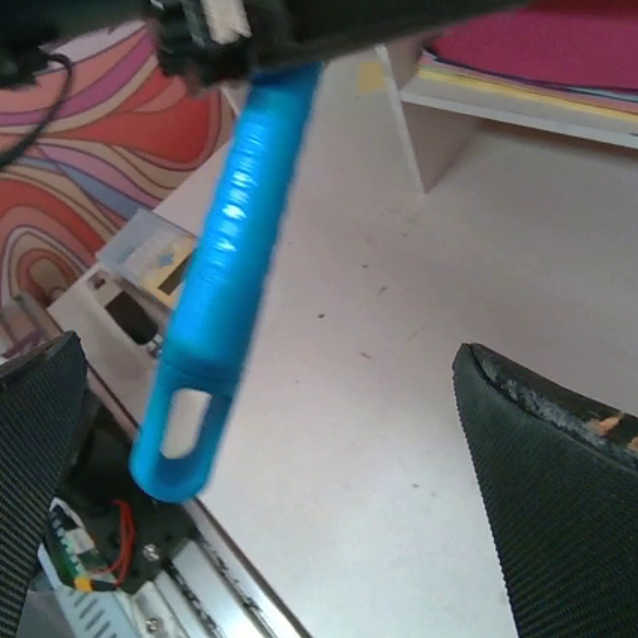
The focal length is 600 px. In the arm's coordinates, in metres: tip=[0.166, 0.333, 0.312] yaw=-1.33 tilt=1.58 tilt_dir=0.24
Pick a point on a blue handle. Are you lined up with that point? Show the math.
Blue handle: at (213, 319)
Going straight down, the gripper lands at: (459, 608)
Offset right in the picture ≈ -0.016 m
Offset up in the picture ≈ 0.014 m
Picture right, in the arm's axes = (cos(yaw), sin(yaw)) = (cos(-1.33), sin(-1.33)) = (0.238, -0.971)
Picture up, in the arm's axes = (-sin(yaw), cos(yaw)) = (0.971, 0.238)
Move = offset right · picture right + offset up · picture up = -0.016 · (0.238, -0.971) + 0.014 · (0.971, 0.238) = (0.010, 0.019) m
New position = tip + move = (0.166, 0.333) + (0.010, 0.019) = (0.176, 0.352) m
Distance to move = √(0.010² + 0.019²) = 0.021 m
Lined up (within 0.02 m)? 0.021 ≥ 0.02, so no
